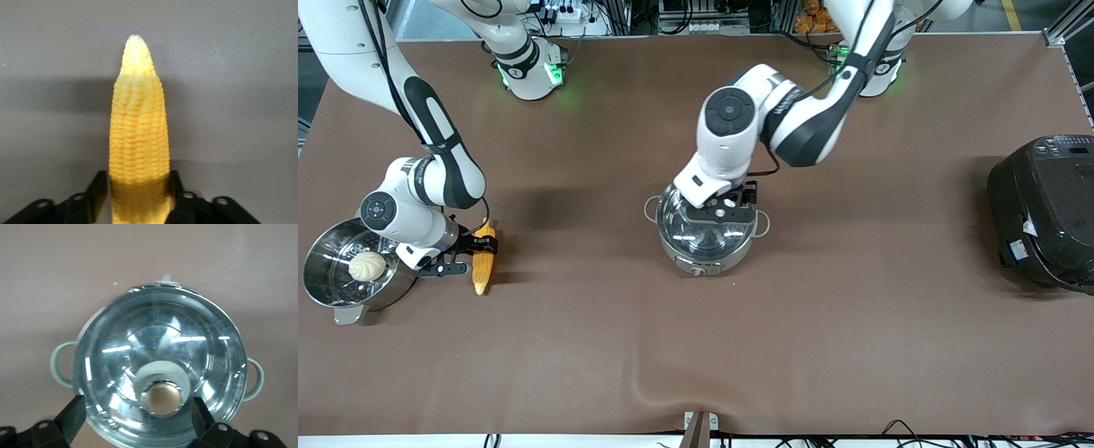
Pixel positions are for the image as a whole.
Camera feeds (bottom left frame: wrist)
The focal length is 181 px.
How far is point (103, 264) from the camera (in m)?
0.348
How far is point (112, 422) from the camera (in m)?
0.264
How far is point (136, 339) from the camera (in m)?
0.313
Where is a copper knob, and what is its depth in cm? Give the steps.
Location: (163, 398)
Edges: (146, 399), (181, 399)
Size in pixels = 181 - 146 = 35 px
Real size ≈ 3.7 cm
Depth = focal length × real size / size in pixels = 181 × 3.7 / 35 = 19.1 cm
